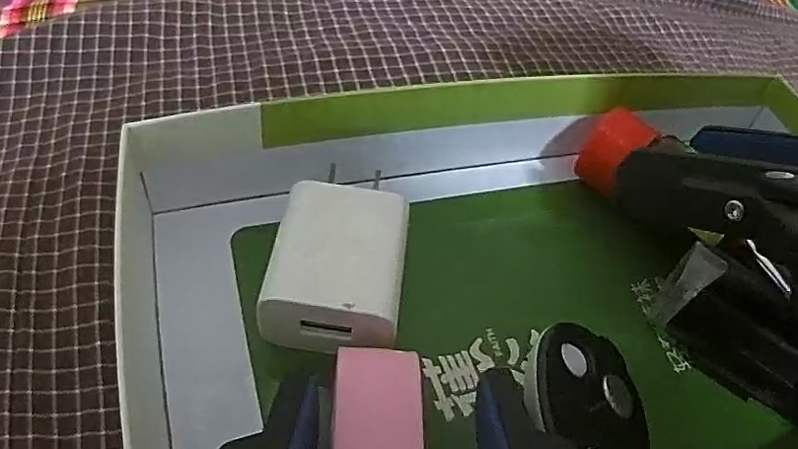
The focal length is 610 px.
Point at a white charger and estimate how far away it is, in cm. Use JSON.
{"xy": [335, 269], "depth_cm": 14.0}
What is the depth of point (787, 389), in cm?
13.5
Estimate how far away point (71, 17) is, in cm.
20.5
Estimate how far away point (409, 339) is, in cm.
15.4
